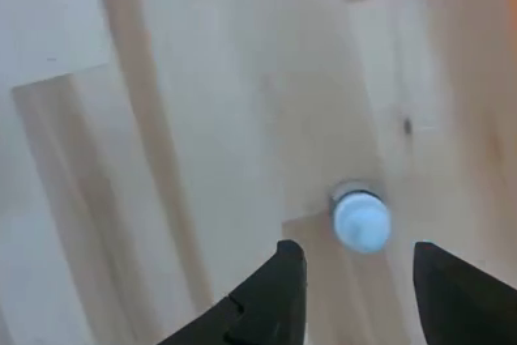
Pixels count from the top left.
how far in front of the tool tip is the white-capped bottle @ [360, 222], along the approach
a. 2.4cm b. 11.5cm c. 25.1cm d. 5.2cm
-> a
